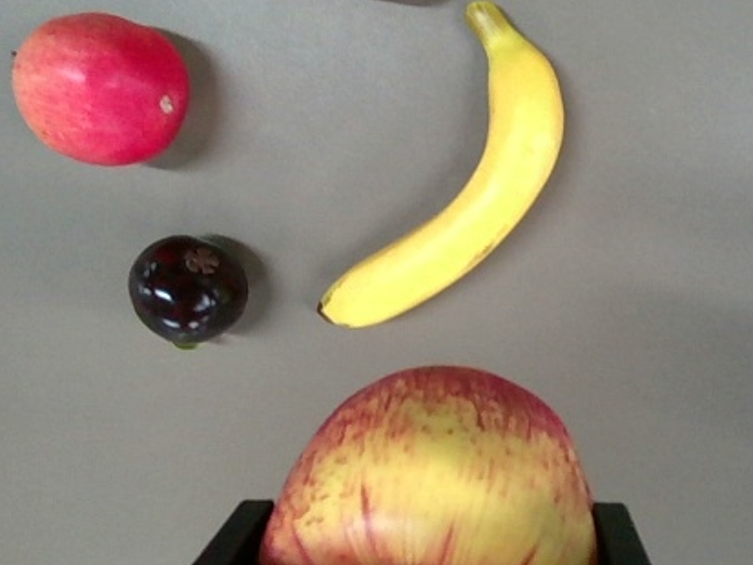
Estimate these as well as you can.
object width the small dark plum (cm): 6
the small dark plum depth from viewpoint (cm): 37
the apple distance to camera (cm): 12
